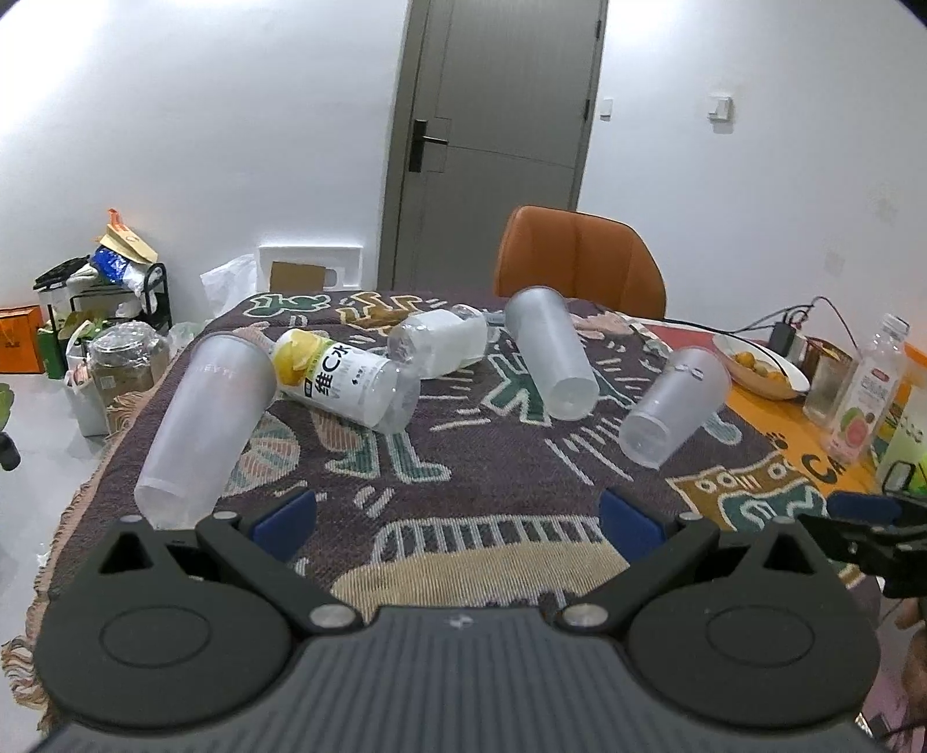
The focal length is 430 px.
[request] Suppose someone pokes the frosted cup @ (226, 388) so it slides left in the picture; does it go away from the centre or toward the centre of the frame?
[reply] away from the centre
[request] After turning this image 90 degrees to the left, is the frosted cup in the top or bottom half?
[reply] bottom
